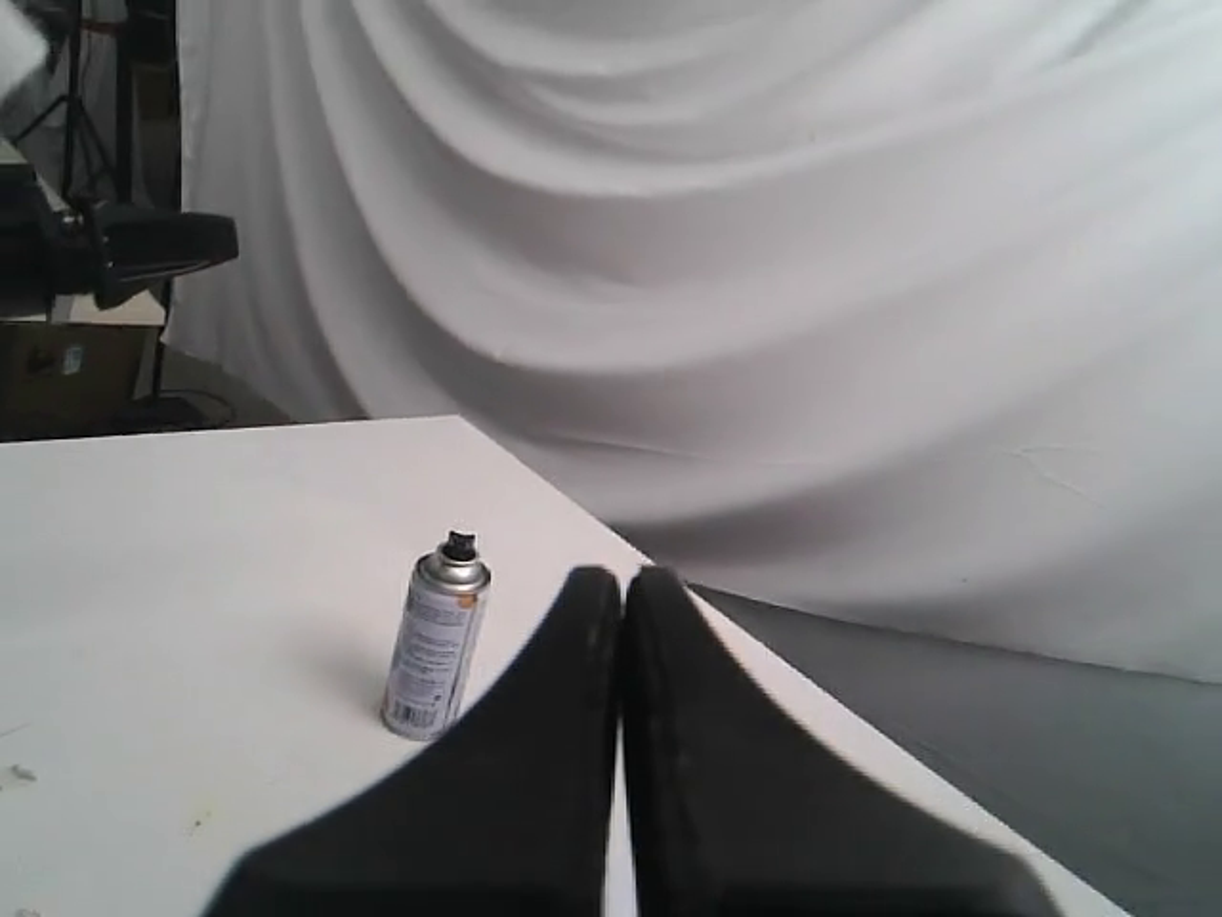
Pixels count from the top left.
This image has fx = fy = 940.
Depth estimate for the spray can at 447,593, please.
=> 70.1 cm.
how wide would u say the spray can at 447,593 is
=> 5.7 cm.
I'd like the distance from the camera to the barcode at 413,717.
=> 73.1 cm.
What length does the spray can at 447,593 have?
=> 16.5 cm.
